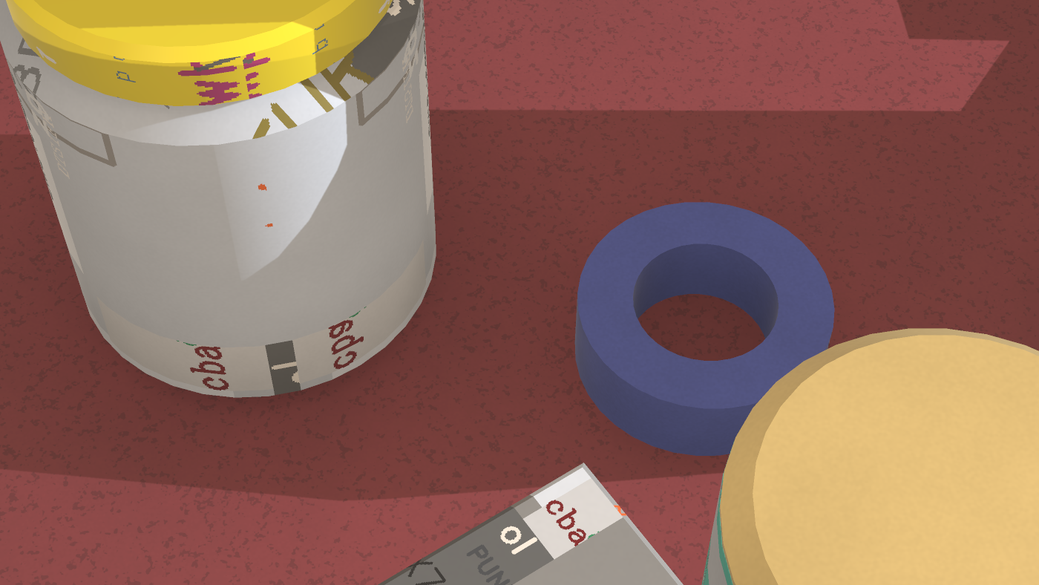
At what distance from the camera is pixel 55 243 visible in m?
0.418

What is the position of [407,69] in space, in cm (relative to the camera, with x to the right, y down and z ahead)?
(-2.2, -4.3, 34.1)

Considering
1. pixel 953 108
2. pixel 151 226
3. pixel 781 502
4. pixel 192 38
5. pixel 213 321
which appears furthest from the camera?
pixel 953 108

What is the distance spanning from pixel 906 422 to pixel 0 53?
0.964ft

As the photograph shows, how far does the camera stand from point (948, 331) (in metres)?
0.257

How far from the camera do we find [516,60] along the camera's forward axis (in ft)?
1.492

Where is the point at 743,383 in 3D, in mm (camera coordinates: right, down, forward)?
(48, 19, 372)

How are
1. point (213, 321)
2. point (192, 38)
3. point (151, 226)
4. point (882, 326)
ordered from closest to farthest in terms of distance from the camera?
point (192, 38) → point (151, 226) → point (213, 321) → point (882, 326)

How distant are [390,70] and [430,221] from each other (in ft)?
0.212

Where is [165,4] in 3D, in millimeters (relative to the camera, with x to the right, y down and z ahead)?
(-63, -51, 311)

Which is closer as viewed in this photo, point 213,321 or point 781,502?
point 781,502

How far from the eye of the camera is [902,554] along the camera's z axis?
0.232 meters

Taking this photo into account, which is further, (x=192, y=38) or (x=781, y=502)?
(x=192, y=38)

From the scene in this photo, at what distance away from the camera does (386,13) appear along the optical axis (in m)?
0.332

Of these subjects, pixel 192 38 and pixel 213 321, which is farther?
pixel 213 321

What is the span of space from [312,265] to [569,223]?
0.088 meters

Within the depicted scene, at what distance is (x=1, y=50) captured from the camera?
0.456 metres

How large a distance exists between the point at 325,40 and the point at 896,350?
0.399 feet

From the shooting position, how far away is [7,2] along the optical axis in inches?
12.65

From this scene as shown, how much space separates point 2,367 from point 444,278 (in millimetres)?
103

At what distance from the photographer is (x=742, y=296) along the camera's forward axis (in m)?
0.404

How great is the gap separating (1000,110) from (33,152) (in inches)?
9.58

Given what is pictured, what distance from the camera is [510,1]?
468mm
